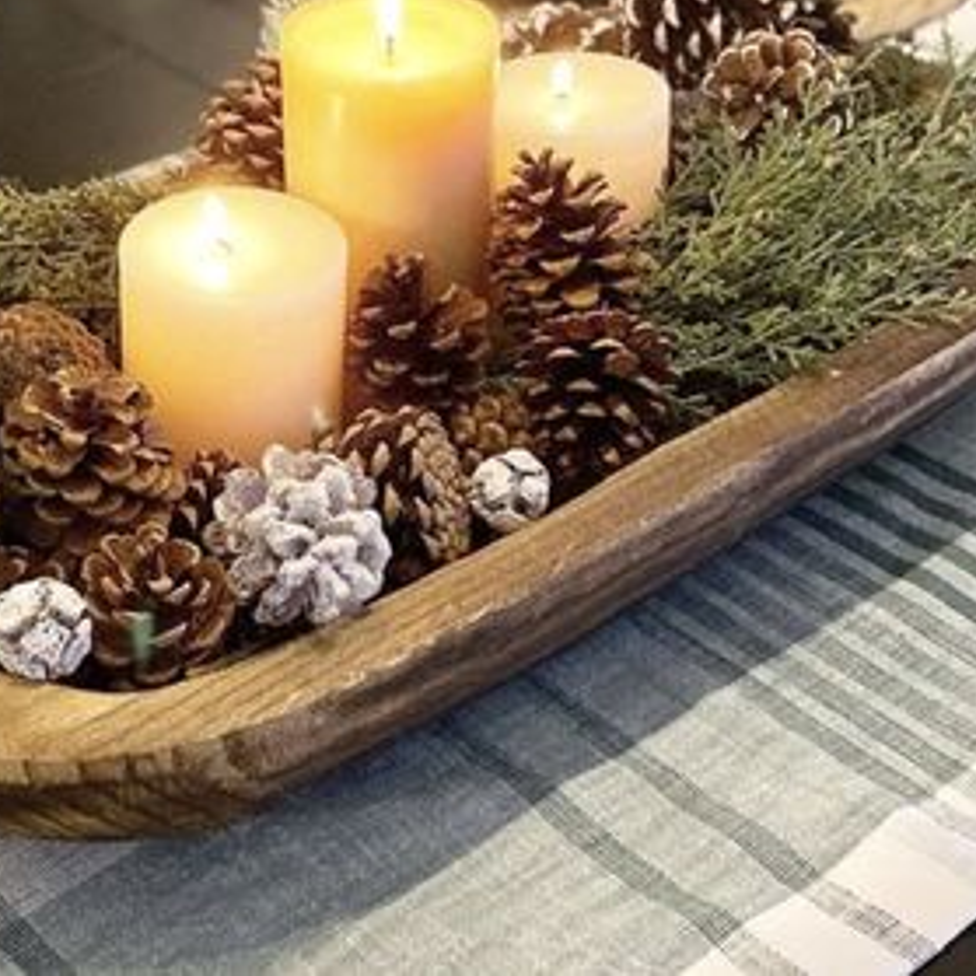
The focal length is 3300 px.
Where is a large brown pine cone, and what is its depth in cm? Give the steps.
Position in the image: (715, 5)
Endpoints: (617, 5), (841, 5)
Size in the image = 841 - 617 = 224 px
Physical size ≈ 9.2 cm
Depth = focal length · physical size / size in the image = 3300 · 9.2 / 224 = 135.5 cm
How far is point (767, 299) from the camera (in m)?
1.24
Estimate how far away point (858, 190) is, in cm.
124.9
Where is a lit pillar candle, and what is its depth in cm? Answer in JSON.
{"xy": [393, 120], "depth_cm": 120.7}
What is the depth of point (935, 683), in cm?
119.8
